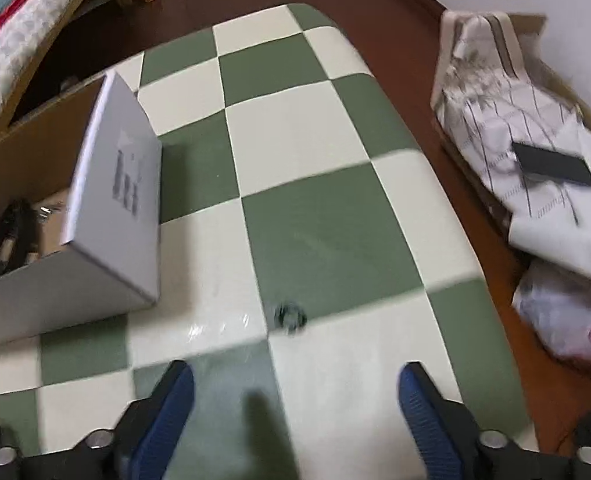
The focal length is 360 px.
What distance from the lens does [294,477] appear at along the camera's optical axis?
129mm

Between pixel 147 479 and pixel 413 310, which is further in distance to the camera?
pixel 413 310

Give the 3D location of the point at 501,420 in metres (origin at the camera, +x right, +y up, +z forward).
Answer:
(0.091, -0.077, 0.124)

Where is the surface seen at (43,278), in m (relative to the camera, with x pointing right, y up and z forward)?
(-0.111, -0.014, 0.129)

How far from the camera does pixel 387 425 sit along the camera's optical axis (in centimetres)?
13.3

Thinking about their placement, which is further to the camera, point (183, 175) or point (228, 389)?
point (183, 175)

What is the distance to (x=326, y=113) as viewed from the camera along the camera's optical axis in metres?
0.22

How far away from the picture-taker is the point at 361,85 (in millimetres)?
231

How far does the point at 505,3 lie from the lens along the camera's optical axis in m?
0.64

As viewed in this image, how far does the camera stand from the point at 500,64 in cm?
53.7

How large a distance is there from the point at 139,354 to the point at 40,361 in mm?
82

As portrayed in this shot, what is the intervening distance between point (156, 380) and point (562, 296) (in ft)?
1.85

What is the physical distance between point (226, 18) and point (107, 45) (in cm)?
64.5

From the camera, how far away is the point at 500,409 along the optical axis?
126 millimetres

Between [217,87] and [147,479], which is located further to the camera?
[217,87]

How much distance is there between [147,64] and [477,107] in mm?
488

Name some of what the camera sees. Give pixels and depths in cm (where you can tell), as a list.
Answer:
- dark ring [290,315]
- phone [554,164]: 44.4 cm
- plastic bag [588,326]: 39.0 cm

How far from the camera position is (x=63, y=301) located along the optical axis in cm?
15.2
